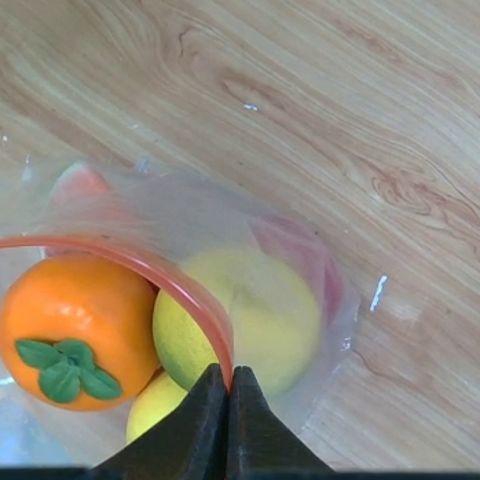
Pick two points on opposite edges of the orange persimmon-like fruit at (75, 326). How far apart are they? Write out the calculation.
Actual span: about 7.5 cm
Edge pixels: (73, 255), (79, 410)
Span in pixels = sqrt((79 - 73)^2 + (410 - 255)^2) = 155 px
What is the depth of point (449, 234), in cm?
37.2
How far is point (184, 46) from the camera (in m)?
0.372
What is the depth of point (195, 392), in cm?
12.0
